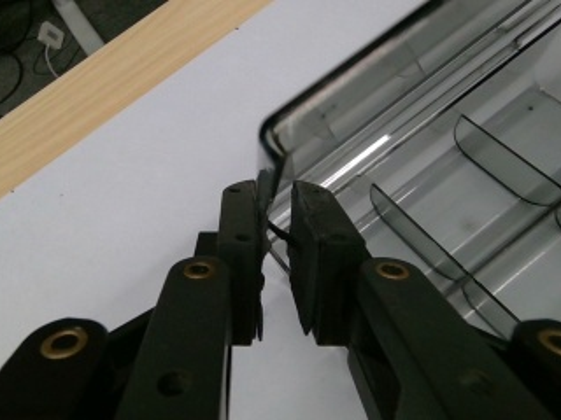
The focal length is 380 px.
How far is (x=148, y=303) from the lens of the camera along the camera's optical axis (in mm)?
207

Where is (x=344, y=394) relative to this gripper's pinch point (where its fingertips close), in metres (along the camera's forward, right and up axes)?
(0.066, 0.030, -0.079)

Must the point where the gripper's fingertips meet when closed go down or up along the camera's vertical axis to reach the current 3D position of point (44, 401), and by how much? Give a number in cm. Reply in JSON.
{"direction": "down", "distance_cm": 1.8}

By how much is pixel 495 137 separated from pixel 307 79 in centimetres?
11.5

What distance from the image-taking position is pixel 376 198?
0.651 ft

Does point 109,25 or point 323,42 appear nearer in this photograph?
point 323,42

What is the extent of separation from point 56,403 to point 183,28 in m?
0.33

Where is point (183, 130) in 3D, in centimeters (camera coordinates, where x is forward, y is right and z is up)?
(25.0, -6.5, 5.3)

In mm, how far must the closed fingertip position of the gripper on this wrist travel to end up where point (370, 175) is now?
119

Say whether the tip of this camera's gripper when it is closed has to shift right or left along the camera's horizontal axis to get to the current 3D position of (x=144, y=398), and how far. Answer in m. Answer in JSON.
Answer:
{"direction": "left", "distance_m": 0.017}

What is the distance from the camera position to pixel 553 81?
22.9 centimetres

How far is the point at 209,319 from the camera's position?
0.06 metres

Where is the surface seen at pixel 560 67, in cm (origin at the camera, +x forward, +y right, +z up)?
(22.3, 15.3, 7.9)

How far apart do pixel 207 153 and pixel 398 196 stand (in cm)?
11.7

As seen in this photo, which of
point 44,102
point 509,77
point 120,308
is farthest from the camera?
point 44,102

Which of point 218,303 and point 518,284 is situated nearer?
point 218,303

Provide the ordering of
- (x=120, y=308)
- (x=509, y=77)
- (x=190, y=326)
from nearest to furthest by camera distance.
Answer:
(x=190, y=326) < (x=120, y=308) < (x=509, y=77)

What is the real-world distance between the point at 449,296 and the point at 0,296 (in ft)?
0.84

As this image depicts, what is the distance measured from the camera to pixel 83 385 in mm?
49

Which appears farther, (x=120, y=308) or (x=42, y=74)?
(x=42, y=74)

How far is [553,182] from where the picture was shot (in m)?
0.20

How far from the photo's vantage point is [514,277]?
0.624 feet

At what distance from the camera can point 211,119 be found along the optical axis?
0.25m

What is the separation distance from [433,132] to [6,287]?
0.897 feet

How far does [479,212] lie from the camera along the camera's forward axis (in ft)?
0.67

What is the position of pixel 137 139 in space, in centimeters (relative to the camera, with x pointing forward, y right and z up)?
(25.2, -9.8, 4.8)

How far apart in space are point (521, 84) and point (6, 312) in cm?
33.2
